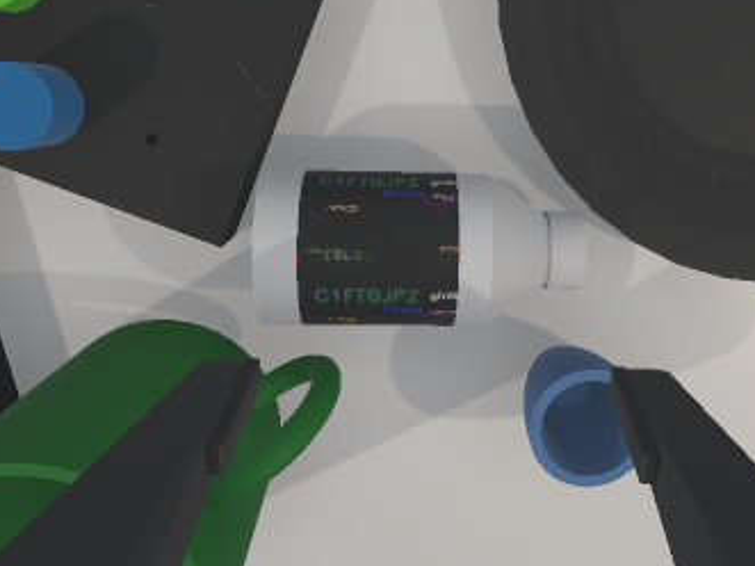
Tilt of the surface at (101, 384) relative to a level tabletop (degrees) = 89
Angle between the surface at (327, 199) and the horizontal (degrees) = 48
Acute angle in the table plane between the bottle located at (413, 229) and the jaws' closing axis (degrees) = 0
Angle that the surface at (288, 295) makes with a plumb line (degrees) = 66
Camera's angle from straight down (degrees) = 14
